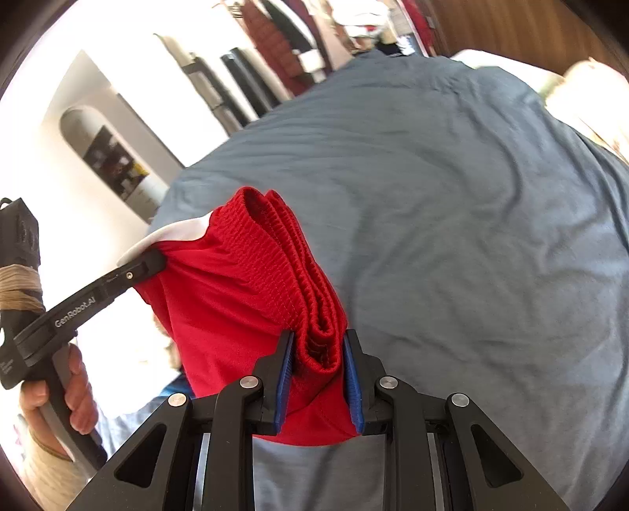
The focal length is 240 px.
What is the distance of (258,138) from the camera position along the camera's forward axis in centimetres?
85.3

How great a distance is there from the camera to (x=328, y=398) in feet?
0.338

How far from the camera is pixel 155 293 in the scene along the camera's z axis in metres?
0.164

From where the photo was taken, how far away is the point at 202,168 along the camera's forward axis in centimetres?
104.8

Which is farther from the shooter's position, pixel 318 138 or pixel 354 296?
pixel 318 138

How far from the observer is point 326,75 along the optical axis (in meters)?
1.014

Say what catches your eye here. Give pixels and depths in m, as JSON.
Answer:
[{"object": "thick ribbed waistband", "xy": [291, 271], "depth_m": 0.122}]

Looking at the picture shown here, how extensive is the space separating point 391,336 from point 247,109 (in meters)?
1.735

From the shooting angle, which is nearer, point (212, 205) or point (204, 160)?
point (212, 205)

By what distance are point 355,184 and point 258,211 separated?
1.049 ft

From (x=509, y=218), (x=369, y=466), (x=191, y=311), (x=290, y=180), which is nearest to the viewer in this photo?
(x=191, y=311)

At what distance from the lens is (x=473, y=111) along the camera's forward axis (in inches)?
14.09

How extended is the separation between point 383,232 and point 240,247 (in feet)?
0.792

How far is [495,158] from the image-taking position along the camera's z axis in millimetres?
287

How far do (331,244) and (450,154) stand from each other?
264 millimetres

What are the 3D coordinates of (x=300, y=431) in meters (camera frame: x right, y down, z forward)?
(-0.010, 0.086, 0.109)

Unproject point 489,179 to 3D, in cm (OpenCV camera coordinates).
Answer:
(25.3, -13.5, 27.5)

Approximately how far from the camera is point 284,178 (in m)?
0.544
